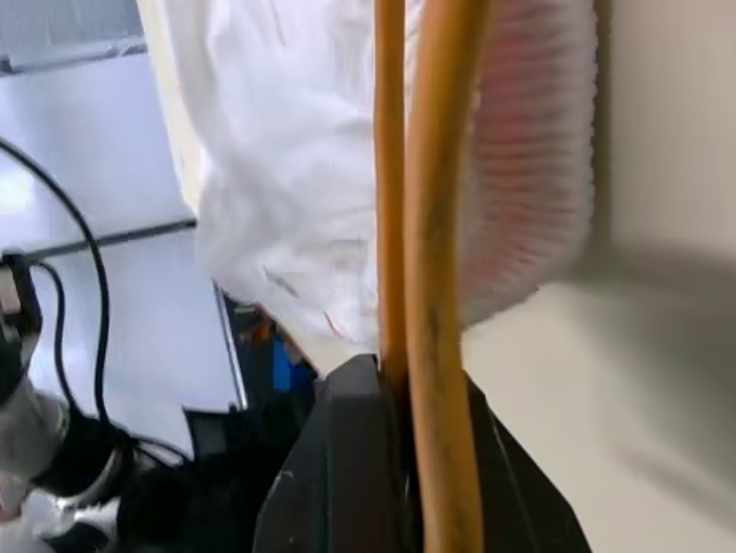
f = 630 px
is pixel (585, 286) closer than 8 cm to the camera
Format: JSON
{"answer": false}

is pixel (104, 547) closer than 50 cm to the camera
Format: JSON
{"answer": true}

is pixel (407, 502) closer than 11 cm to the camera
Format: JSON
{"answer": true}

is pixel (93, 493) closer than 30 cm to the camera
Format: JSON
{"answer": false}

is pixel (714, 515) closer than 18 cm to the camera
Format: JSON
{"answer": true}

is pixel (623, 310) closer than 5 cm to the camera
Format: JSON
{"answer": false}

